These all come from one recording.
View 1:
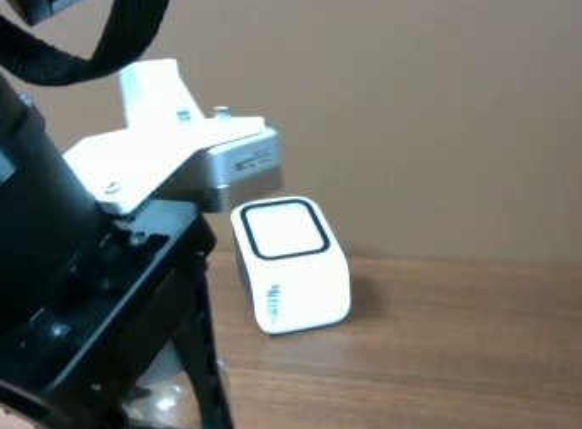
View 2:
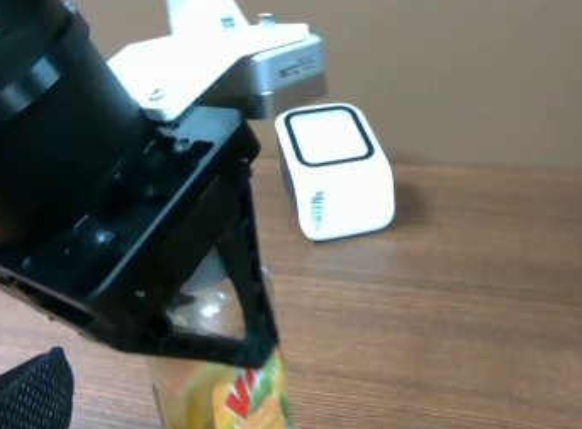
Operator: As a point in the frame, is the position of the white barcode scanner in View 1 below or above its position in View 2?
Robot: below
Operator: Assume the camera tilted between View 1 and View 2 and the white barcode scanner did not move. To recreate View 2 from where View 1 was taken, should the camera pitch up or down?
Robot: down
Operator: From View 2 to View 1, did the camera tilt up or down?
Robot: up
